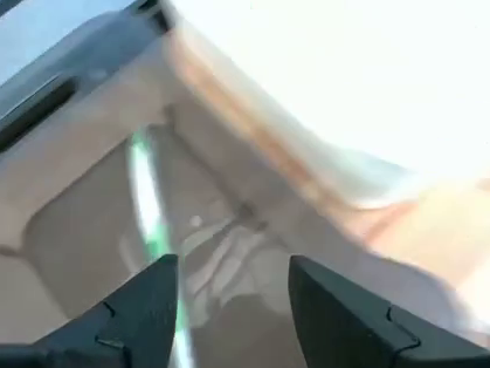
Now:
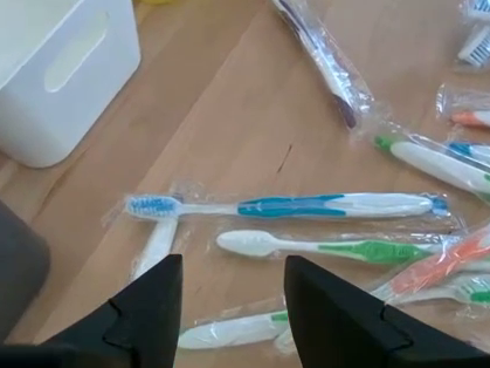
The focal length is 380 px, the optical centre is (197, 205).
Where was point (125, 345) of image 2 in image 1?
on the gripper
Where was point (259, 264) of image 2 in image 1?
out of view
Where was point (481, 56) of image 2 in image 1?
out of view
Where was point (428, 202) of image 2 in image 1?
out of view
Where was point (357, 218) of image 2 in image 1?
out of view
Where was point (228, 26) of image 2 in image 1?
out of view
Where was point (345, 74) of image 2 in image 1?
out of view
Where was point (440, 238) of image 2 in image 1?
out of view
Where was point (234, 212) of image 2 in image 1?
out of view
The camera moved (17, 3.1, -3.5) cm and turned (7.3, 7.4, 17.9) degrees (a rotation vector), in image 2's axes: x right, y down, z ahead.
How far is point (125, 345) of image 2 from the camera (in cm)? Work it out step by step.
Same point in image 1: it moves with the camera, so can't triangulate
Depth ~ 5.8 cm
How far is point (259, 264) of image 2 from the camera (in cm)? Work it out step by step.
Same point in image 1: out of view, so can't triangulate
Depth ~ 21.5 cm
